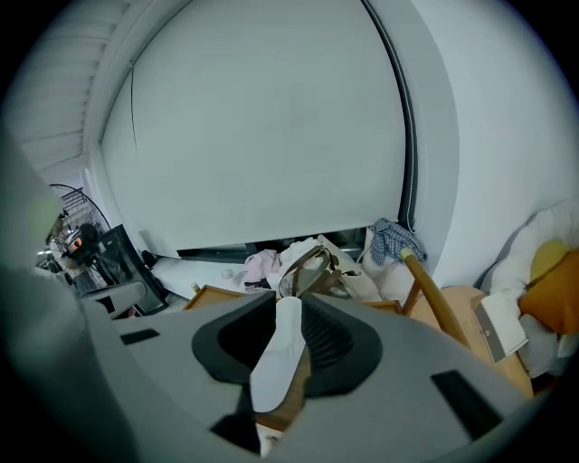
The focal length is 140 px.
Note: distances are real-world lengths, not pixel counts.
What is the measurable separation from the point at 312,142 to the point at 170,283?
1725 mm

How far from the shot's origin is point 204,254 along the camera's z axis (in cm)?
118.5

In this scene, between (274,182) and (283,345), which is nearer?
(283,345)

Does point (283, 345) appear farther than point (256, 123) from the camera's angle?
No

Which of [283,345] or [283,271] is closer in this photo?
[283,345]

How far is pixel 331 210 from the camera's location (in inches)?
25.41

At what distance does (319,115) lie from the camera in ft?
1.45

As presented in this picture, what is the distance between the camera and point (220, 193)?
0.68m

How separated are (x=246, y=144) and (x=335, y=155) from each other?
39.2 cm

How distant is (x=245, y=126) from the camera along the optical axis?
50.1 centimetres

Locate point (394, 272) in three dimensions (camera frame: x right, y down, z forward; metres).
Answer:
(0.416, 0.172, 0.458)

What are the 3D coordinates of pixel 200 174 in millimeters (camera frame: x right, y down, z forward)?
(-496, -301, 639)

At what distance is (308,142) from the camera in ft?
1.66

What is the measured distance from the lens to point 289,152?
0.54 m

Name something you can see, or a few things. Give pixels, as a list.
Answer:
- slipper (279,357)

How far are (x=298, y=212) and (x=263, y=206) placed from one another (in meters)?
0.18

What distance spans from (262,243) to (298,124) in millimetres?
712

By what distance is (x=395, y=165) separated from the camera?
1.603ft
